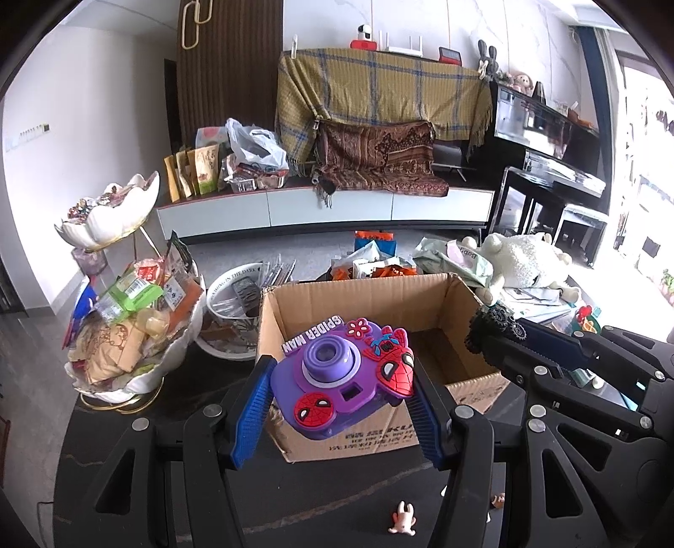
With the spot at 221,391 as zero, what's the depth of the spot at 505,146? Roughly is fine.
With the spot at 221,391 set to zero depth, the spot at 505,146 sits at 0.77 metres.
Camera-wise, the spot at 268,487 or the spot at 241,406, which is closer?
Of the spot at 268,487 and the spot at 241,406, the lower depth value goes to the spot at 241,406.
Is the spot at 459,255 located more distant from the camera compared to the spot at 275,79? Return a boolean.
false
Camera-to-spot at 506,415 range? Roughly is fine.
The spot at 506,415 lies at roughly 0.29 metres from the camera.
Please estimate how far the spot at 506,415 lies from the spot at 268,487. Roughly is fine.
From the spot at 506,415 to the spot at 268,487 it is 0.34 metres.
